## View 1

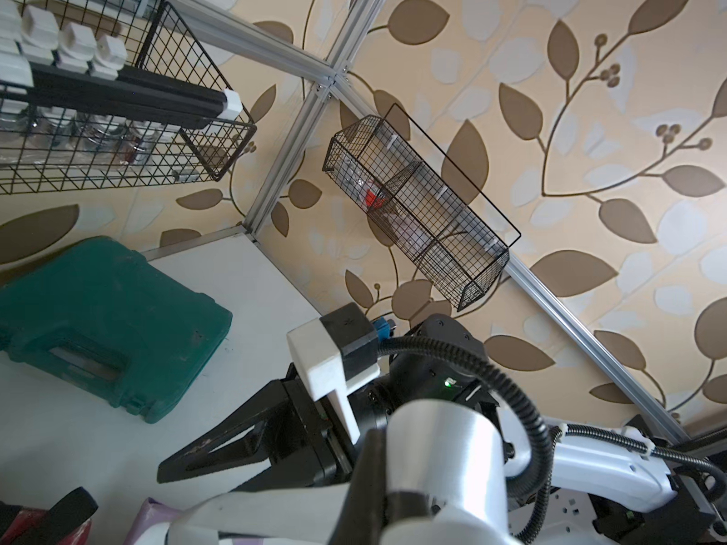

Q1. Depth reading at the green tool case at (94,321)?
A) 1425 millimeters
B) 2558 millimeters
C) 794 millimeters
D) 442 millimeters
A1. D) 442 millimeters

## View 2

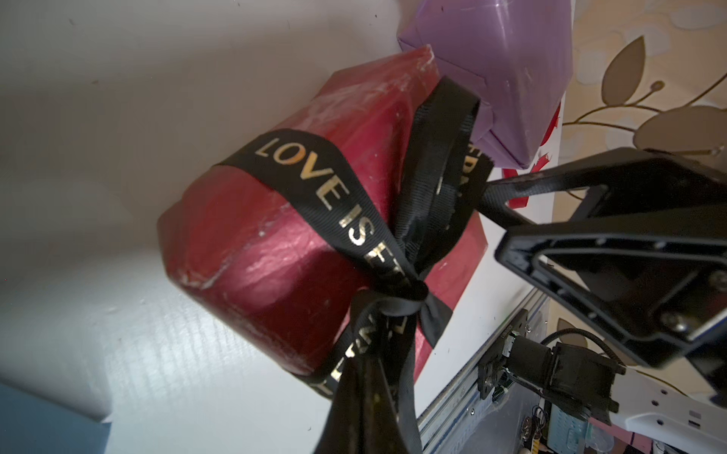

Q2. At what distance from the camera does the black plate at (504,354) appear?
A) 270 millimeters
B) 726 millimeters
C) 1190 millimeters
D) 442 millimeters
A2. D) 442 millimeters

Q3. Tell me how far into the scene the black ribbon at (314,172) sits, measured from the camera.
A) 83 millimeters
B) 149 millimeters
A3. A) 83 millimeters

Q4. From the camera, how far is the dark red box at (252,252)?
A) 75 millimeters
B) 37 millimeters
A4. A) 75 millimeters

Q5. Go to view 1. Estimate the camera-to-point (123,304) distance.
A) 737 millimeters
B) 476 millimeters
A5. B) 476 millimeters

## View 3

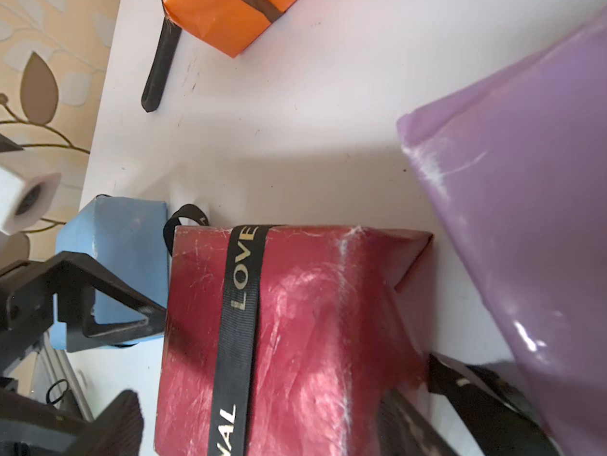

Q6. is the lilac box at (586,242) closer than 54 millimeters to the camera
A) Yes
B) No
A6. B) No

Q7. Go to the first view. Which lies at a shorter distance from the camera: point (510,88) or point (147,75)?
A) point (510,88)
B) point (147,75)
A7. B) point (147,75)

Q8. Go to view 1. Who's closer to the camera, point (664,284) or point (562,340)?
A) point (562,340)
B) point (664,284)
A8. B) point (664,284)

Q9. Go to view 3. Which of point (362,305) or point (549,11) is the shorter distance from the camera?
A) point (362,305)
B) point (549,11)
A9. A) point (362,305)

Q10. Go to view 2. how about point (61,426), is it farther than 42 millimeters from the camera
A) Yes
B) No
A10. A) Yes

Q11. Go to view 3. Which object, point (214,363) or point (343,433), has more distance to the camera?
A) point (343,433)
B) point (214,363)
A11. B) point (214,363)

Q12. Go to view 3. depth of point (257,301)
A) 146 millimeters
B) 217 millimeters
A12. A) 146 millimeters

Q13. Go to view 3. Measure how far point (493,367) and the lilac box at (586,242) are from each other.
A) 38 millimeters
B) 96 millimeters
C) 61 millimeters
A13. B) 96 millimeters

